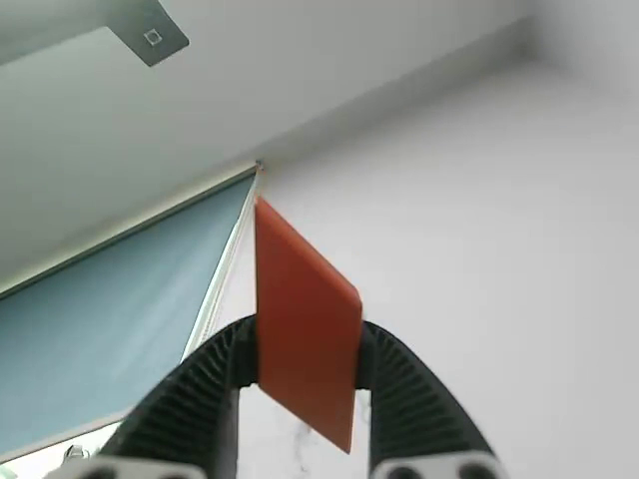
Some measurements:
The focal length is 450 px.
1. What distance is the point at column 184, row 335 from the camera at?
The point at column 184, row 335 sits about 1.174 meters away.
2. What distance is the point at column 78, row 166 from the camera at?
The point at column 78, row 166 sits about 1.529 meters away.
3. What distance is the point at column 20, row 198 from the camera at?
The point at column 20, row 198 sits about 1.605 meters away.
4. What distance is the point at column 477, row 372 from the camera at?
The point at column 477, row 372 sits about 0.652 meters away.
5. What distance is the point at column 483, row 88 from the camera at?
The point at column 483, row 88 sits about 1.271 meters away.
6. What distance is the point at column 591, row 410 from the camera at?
The point at column 591, row 410 sits about 0.547 meters away.
